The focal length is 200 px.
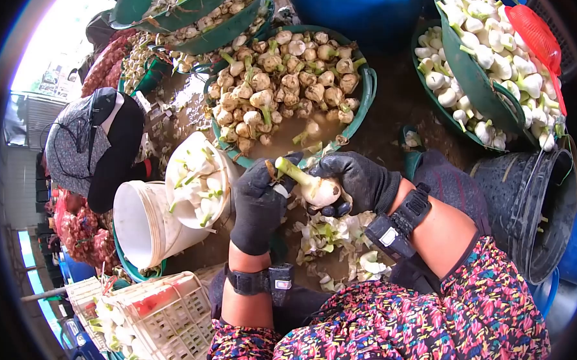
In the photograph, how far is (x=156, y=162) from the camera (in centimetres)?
94.4

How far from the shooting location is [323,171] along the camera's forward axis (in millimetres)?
256

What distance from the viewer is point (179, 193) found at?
0.589 metres

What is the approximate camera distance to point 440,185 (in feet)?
0.841

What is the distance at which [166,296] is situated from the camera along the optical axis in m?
0.364

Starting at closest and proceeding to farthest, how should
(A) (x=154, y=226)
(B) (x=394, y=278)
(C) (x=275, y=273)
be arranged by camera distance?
(C) (x=275, y=273) → (B) (x=394, y=278) → (A) (x=154, y=226)

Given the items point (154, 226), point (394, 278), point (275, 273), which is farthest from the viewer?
point (154, 226)

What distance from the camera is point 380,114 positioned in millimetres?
652

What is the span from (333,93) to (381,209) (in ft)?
1.344

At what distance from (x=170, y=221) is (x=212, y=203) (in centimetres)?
19.0

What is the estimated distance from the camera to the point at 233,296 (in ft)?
0.820

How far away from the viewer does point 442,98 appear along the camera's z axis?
0.418 metres

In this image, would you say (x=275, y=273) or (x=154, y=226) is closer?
(x=275, y=273)

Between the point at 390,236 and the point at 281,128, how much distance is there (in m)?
0.476

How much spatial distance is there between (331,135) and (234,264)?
1.462ft

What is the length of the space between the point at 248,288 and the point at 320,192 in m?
0.166

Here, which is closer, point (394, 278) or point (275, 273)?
point (275, 273)

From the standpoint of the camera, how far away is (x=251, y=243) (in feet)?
0.816

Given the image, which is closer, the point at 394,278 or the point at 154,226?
the point at 394,278

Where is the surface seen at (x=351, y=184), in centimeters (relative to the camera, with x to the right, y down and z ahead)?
(8.0, 0.5, 24.2)

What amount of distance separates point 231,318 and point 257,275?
86mm

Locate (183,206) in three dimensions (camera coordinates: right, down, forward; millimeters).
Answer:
(-367, 92, 623)

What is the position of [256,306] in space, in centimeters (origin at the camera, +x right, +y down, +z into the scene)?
(-5.0, 18.6, 24.8)
